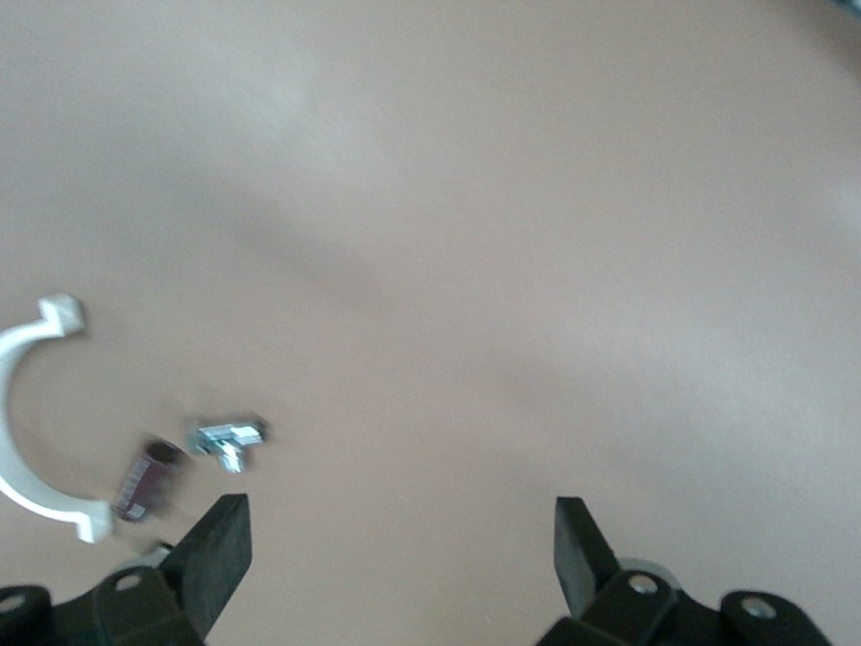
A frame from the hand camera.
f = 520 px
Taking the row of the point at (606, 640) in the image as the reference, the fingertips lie above it.
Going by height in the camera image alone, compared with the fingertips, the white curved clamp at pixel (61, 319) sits higher.
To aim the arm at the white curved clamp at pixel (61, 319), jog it 28.0 cm left and 4.8 cm up.
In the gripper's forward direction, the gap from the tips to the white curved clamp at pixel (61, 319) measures 24.1 cm.
